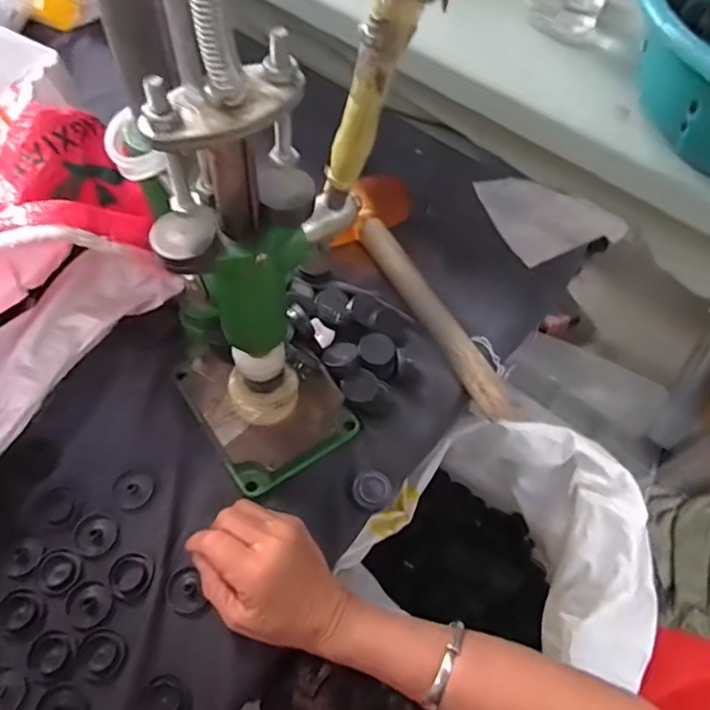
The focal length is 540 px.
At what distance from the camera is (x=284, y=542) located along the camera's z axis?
369 mm

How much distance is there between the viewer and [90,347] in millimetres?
485

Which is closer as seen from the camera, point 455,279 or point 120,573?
point 120,573

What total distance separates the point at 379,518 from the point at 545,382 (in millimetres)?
422

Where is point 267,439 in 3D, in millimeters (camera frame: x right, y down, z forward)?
(-73, 71, 448)

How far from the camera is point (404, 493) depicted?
0.622 meters

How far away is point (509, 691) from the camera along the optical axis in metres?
0.351

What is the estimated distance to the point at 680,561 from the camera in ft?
3.063

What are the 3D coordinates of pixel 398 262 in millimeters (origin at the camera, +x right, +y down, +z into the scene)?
(42, -91, 545)

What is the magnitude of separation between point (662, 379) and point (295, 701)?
92.2 cm

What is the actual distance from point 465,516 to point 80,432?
0.493 meters

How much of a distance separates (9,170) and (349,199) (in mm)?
276

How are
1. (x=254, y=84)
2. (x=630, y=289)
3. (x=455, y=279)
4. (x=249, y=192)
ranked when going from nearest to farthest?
(x=254, y=84) → (x=249, y=192) → (x=455, y=279) → (x=630, y=289)

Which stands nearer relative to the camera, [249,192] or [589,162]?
[249,192]

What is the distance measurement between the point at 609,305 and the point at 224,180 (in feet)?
3.603

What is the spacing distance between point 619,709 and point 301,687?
24.6 centimetres

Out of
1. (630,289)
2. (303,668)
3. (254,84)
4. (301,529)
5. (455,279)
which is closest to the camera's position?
(254,84)

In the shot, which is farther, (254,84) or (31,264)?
(31,264)

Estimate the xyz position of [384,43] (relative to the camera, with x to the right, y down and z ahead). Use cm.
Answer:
(1.3, -13.5, 24.4)

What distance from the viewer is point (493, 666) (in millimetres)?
357

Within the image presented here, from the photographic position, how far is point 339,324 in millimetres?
508

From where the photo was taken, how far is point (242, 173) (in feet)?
0.878

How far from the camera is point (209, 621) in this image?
39.5 cm
